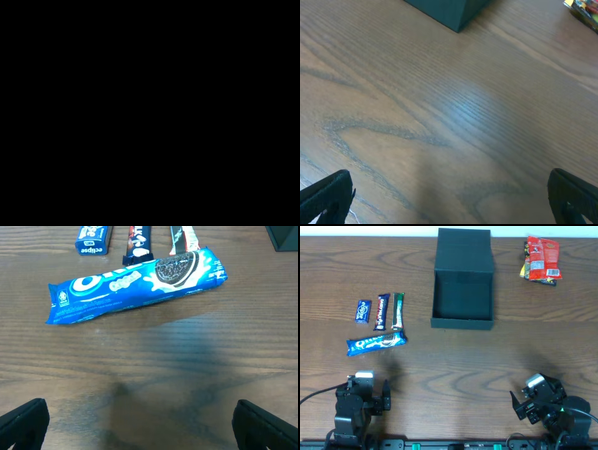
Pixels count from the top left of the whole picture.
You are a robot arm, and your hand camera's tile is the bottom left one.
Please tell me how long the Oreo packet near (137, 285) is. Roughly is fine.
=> Estimated 7 in.
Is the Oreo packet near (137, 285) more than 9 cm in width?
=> no
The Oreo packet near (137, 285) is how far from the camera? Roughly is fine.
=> The depth is 8 in.
